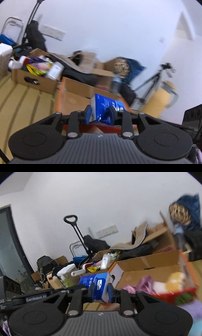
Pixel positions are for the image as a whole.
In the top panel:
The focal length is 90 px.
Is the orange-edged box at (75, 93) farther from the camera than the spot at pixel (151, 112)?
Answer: no
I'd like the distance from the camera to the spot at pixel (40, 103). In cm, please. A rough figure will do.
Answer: approx. 28 centimetres
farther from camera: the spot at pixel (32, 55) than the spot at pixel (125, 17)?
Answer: no
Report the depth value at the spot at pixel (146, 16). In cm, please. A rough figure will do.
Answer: approx. 86 centimetres
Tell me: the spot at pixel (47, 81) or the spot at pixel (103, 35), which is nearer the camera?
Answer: the spot at pixel (47, 81)
